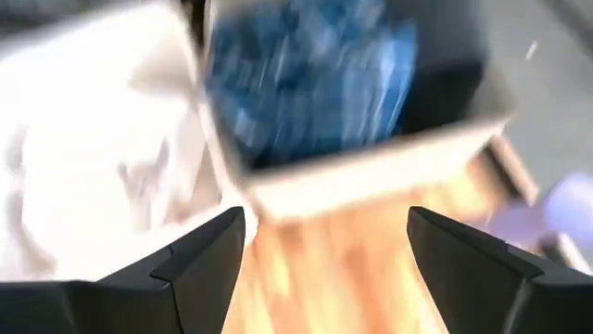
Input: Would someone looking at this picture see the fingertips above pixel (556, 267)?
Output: Yes.
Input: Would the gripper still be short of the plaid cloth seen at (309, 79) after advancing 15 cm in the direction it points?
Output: Yes.
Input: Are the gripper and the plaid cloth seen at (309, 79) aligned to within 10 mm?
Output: No.
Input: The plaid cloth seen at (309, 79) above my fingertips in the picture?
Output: Yes.
